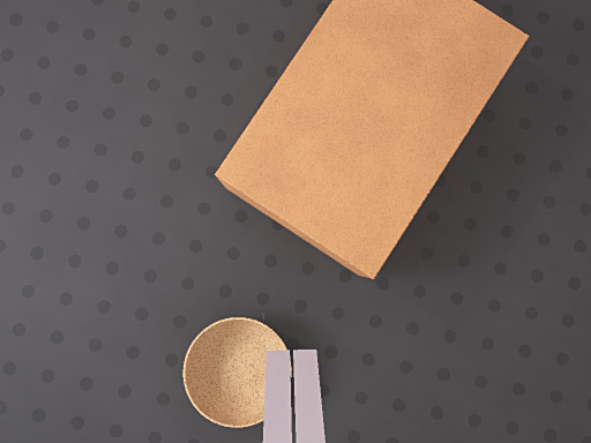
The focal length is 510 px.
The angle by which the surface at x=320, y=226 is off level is 0°.
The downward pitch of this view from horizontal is 86°.
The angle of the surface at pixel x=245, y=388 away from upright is 89°.
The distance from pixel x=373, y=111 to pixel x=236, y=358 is 22.4 cm.
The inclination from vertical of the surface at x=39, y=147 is 90°.
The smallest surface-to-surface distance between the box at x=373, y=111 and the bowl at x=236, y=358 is 7.3 cm.
